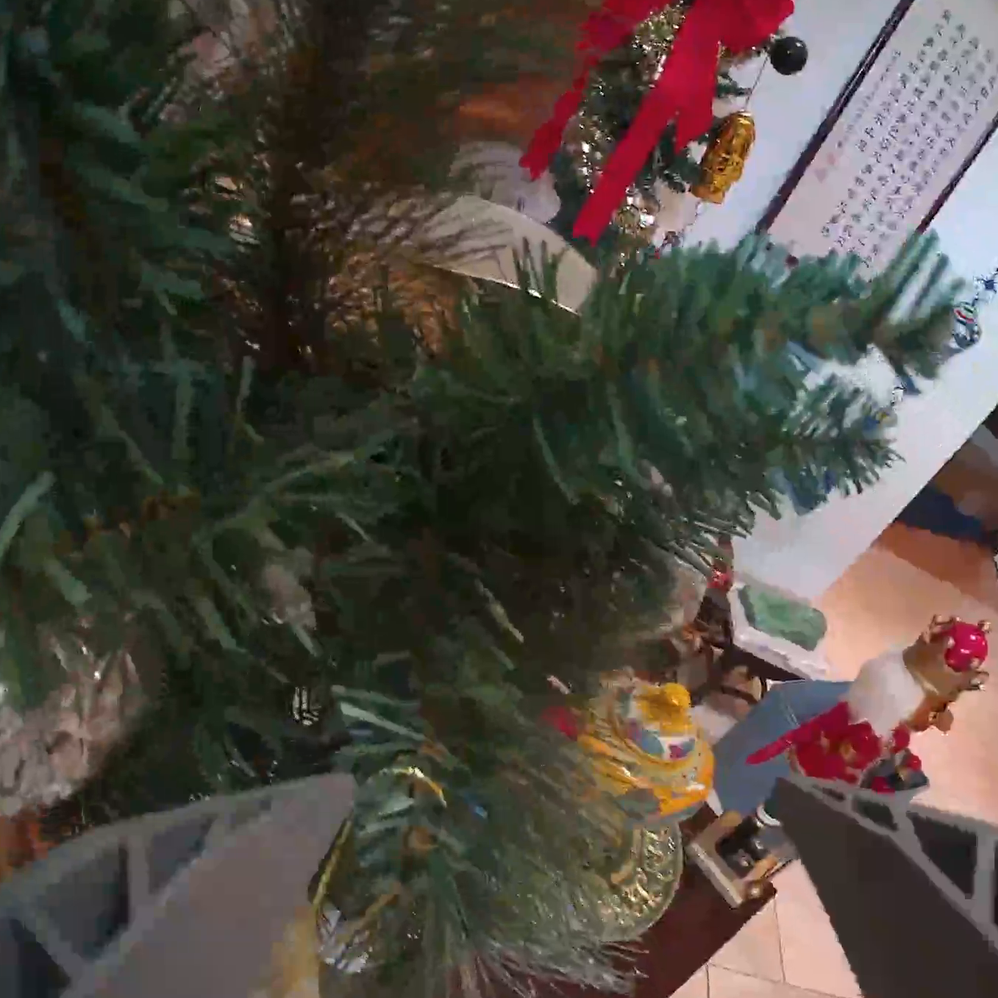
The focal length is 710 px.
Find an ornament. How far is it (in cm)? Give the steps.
Position in the image: (725, 155)
Edge pixels: (708, 201), (744, 110)
Apparent size = sqrt((744 - 708)**2 + (201 - 110)**2) = 98 px
Actual size ~ 12.3 cm
Distance = focal length * actual size / apparent size = 710 * 12.3 / 98 = 89.1 cm
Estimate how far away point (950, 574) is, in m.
3.807
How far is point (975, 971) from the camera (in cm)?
6.8
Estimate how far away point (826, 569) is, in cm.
203.7
